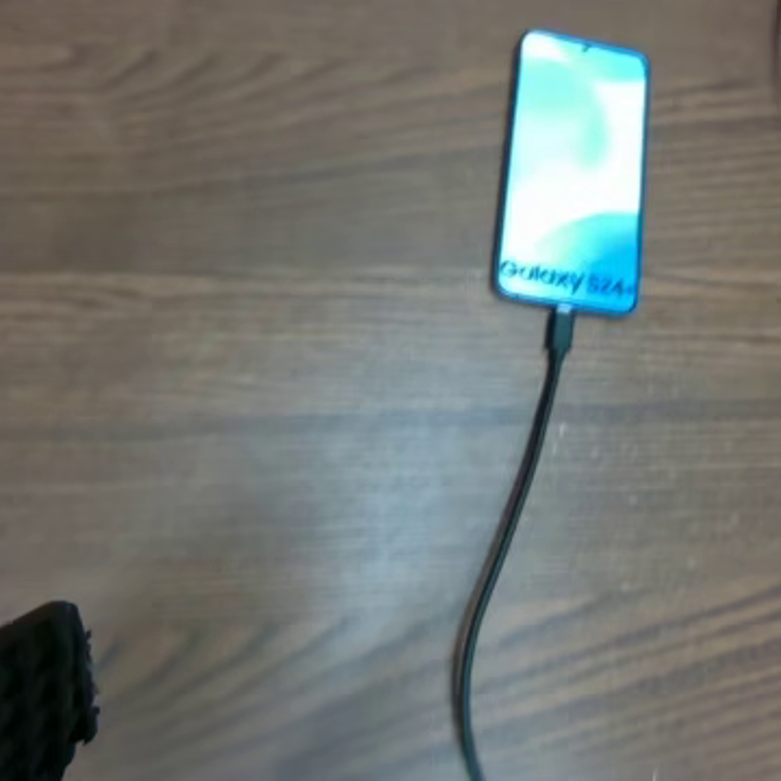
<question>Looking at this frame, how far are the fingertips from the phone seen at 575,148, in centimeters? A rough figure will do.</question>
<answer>33</answer>
